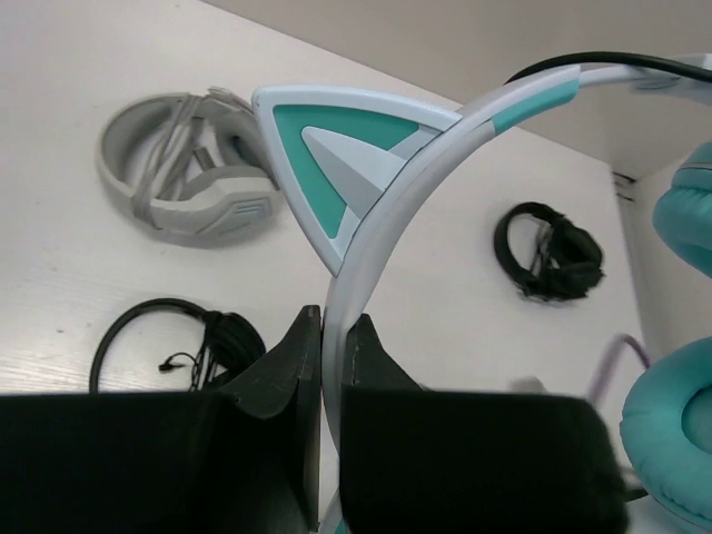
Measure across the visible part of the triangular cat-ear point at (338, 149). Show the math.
Actual size ~ 3.9 cm
Edges: (260, 88), (387, 187)
Size in the image = sqrt((387 - 260)**2 + (187 - 88)**2) = 161 px
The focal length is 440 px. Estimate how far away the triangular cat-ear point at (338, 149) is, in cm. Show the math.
Distance = focal length * actual size / size in the image = 440 * 3.9 / 161 = 10.7 cm
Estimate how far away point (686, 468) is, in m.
0.146
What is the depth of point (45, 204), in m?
0.484
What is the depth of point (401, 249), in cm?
64.4
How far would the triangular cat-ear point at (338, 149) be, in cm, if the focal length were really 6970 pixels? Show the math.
Distance = focal length * actual size / size in the image = 6970 * 3.9 / 161 = 168.8 cm
